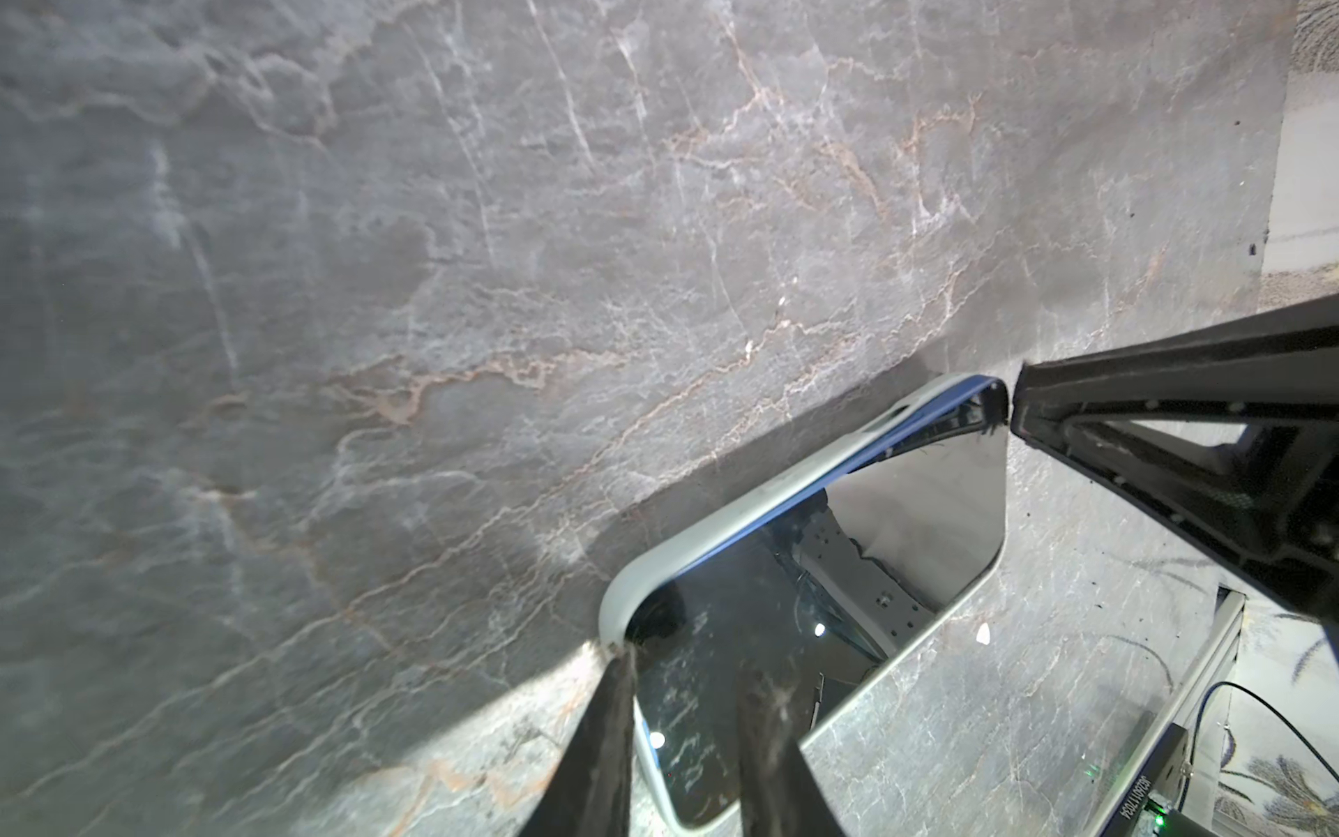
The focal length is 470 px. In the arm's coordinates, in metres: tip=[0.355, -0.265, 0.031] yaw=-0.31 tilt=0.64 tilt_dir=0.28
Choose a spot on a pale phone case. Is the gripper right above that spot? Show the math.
Pale phone case: pixel (730, 510)
Going straight down, the gripper lands at: (654, 653)
Offset right in the picture ≈ 0.025 m
Offset up in the picture ≈ 0.025 m
Picture right, in the arm's axes = (cos(yaw), sin(yaw)) = (cos(-0.31), sin(-0.31)) = (0.952, -0.305)
Picture up, in the arm's axes = (-sin(yaw), cos(yaw)) = (0.305, 0.952)
Move = offset right * picture right + offset up * picture up = 0.025 * (0.952, -0.305) + 0.025 * (0.305, 0.952) = (0.031, 0.016) m
New position = tip + move = (0.355, -0.265) + (0.031, 0.016) = (0.386, -0.249) m
Length of the move = sqrt(0.031^2 + 0.016^2) = 0.035 m
Lined up (within 0.02 m)? 0.035 >= 0.02, so no
